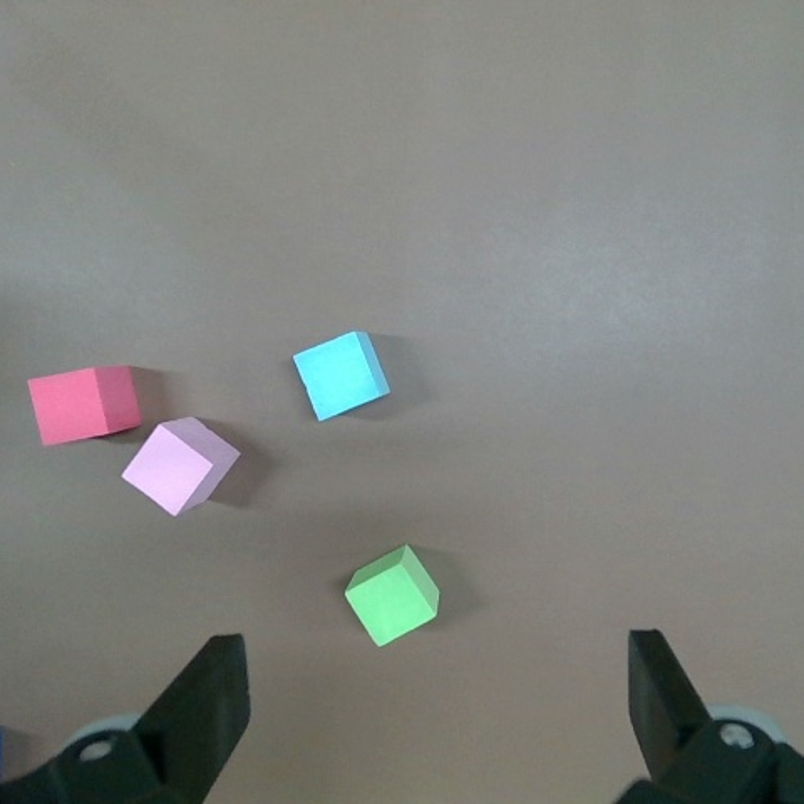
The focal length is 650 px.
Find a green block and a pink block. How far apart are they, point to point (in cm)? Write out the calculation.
Green block: pixel (391, 593), depth ≈ 57.3 cm
Pink block: pixel (183, 459), depth ≈ 56.0 cm
Offset across the image ≈ 21.5 cm
Depth offset = 57.3 − 56.0 = 1.3 cm
Total distance = √(offset across the image² + depth offset²) = √(21.5² + 1.3²) = 21.5 cm
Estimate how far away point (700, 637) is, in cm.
63.8
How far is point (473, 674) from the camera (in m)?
0.643
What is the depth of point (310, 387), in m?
0.560
